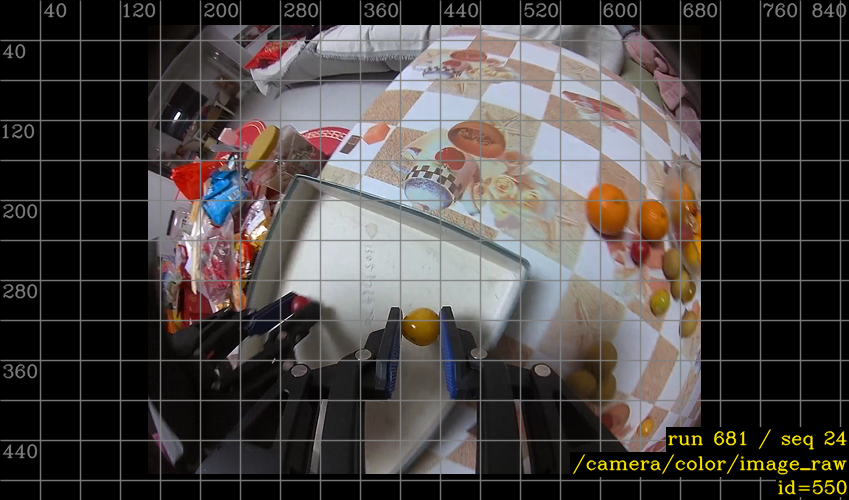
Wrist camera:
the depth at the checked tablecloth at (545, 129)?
5.8 inches
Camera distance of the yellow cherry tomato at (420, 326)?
4.4 inches
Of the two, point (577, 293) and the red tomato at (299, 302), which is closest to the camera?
point (577, 293)
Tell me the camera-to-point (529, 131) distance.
6.0 inches
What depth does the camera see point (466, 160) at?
6.5 inches
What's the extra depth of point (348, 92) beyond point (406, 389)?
35.7 inches
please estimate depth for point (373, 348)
3.3 inches
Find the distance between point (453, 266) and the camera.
6.0 inches
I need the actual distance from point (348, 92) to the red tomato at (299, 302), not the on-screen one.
60.1 inches
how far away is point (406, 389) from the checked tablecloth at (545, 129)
10.3 inches
